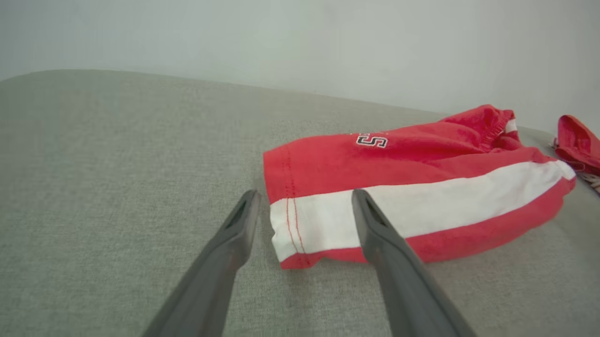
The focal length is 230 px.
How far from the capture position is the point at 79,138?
0.196m

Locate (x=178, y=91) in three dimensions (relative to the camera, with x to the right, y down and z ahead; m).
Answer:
(-0.145, -0.085, 0.279)

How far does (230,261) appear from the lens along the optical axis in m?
0.071

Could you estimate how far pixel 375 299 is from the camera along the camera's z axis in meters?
0.144

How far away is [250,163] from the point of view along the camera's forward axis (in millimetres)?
204

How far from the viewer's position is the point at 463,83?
0.571m

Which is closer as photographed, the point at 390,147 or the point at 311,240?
the point at 311,240

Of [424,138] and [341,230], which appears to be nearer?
[341,230]

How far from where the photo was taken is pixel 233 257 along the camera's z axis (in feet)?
0.239

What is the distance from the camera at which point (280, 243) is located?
0.129 m

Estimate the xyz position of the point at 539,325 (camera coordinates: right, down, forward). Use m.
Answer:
(0.176, 0.120, 0.153)

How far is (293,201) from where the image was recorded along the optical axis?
0.461 feet

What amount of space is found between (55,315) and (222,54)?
1.445ft

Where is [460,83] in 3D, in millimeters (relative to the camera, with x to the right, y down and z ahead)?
(409, -196, 570)

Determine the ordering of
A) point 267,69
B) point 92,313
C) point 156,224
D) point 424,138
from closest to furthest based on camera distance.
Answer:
point 92,313, point 156,224, point 424,138, point 267,69

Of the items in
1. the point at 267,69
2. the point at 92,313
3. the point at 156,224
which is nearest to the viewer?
the point at 92,313

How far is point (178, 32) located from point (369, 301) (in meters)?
0.487

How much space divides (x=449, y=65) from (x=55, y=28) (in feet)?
2.593

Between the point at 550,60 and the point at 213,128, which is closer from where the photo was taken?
the point at 213,128

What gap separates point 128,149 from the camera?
0.194 meters

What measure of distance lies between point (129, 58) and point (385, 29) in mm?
499

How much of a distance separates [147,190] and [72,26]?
1.410ft

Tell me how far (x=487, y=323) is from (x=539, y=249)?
0.108 m
